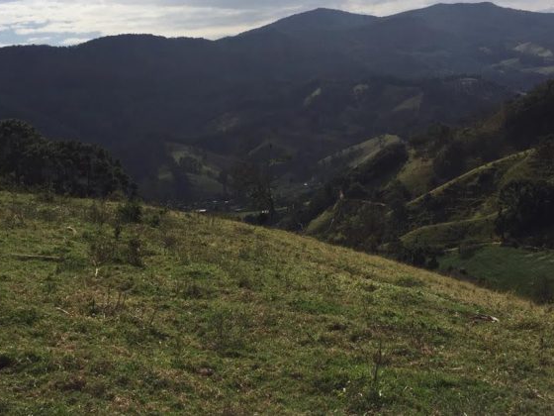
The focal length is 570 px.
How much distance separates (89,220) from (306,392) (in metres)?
17.3

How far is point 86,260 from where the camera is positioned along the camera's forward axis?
17.4m

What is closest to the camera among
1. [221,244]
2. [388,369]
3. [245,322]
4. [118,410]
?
[118,410]

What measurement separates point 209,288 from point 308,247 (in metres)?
13.1

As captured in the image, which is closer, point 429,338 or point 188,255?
point 429,338

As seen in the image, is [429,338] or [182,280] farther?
[182,280]

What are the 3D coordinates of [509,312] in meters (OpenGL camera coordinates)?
(6.95, -3.12, -17.03)

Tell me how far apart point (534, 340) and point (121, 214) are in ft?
59.9

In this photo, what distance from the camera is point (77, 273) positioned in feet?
52.4

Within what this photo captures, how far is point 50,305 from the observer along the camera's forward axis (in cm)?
1295

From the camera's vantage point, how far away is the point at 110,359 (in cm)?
1036

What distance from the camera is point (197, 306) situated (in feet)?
46.0

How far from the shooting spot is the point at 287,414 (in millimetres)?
9032

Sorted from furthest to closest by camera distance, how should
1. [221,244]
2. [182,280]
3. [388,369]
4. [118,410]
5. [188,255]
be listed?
[221,244] → [188,255] → [182,280] → [388,369] → [118,410]

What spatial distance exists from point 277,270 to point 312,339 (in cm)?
697

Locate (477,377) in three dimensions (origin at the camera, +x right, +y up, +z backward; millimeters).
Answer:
(3801, -3223, -10832)

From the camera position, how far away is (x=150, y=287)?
50.0ft

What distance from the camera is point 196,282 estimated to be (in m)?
16.2

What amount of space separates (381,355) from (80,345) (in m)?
5.98

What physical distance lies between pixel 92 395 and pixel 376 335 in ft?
21.4

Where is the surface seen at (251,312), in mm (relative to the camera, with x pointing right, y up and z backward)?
(-618, -2547, -13871)

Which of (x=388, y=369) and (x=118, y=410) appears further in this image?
(x=388, y=369)

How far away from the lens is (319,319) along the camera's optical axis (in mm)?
13749
